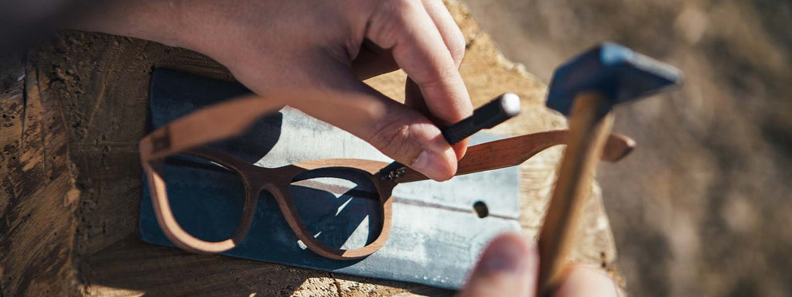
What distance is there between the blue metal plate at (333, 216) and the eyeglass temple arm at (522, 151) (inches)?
4.7 inches
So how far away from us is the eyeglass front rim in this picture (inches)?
19.7 inches
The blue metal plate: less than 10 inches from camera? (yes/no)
no
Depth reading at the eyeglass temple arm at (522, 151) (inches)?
21.2 inches
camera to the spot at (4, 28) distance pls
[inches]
17.4 inches
